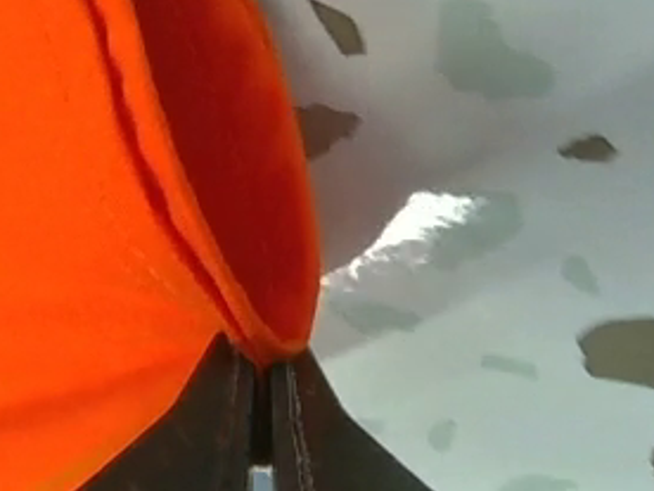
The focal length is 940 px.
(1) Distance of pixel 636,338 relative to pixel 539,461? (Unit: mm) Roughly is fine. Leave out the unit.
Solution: 36
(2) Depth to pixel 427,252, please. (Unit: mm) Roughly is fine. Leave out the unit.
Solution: 177
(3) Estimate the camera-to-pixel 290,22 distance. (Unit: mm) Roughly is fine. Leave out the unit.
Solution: 164
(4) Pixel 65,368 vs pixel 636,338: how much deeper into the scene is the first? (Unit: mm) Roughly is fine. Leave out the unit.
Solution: 31
